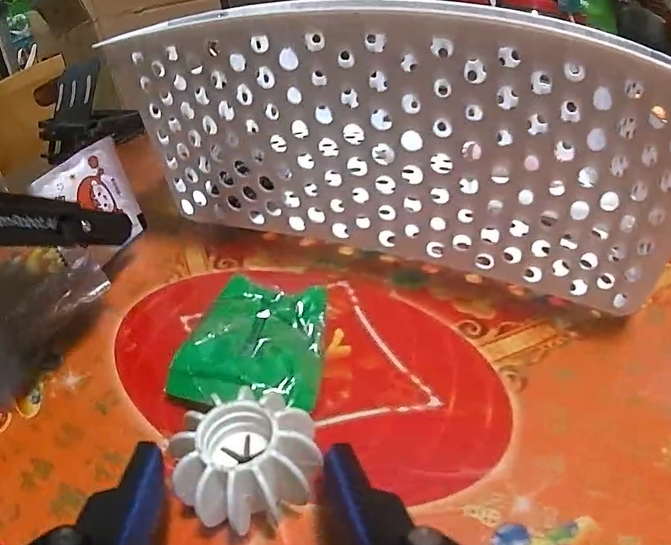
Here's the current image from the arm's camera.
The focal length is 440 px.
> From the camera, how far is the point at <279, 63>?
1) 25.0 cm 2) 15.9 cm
2)
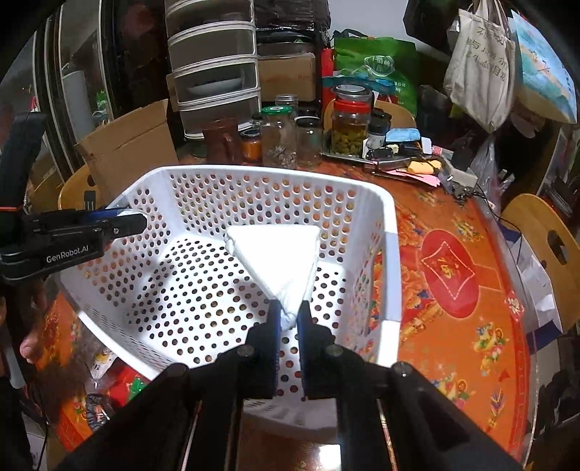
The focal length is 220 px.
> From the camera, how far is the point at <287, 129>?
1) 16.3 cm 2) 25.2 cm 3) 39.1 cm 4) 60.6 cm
3)
